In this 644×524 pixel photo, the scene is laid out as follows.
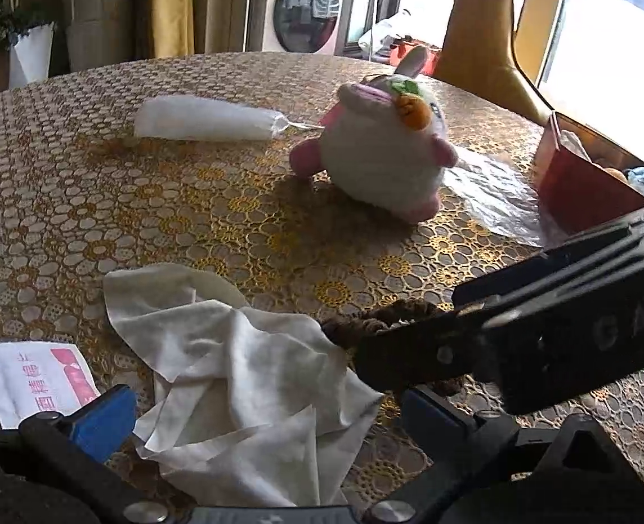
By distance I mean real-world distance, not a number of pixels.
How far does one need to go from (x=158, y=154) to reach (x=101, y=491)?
0.298 metres

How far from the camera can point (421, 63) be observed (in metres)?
0.291

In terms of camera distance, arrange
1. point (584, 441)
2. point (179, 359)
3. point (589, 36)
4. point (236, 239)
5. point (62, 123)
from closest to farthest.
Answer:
1. point (584, 441)
2. point (179, 359)
3. point (236, 239)
4. point (62, 123)
5. point (589, 36)

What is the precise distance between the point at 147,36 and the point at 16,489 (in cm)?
168.5

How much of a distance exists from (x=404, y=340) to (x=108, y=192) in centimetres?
23.1

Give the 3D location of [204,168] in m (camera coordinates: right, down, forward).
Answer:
(-0.087, -0.071, 0.302)

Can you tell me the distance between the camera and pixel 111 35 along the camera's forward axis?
134.2cm

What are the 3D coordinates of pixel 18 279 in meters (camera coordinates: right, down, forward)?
(-0.165, 0.008, 0.187)

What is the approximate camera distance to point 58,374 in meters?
0.136

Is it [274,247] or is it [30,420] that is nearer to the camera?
[30,420]

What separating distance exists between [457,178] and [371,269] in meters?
0.170

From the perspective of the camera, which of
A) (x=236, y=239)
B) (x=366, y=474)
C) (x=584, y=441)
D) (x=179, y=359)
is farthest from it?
(x=236, y=239)

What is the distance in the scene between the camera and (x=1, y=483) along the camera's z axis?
4.9 cm

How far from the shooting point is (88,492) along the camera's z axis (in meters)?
0.055

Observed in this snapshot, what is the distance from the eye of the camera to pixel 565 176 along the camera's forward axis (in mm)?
332

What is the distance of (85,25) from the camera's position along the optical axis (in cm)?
127.6

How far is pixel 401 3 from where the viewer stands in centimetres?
247.7

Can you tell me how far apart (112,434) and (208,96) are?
401 mm

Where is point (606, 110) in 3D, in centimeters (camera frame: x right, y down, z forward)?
(173.1, -92.0, 198.1)

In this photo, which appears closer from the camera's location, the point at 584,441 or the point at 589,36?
the point at 584,441

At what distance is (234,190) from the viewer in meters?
0.284

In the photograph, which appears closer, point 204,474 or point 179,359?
point 204,474

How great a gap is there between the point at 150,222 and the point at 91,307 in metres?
0.076
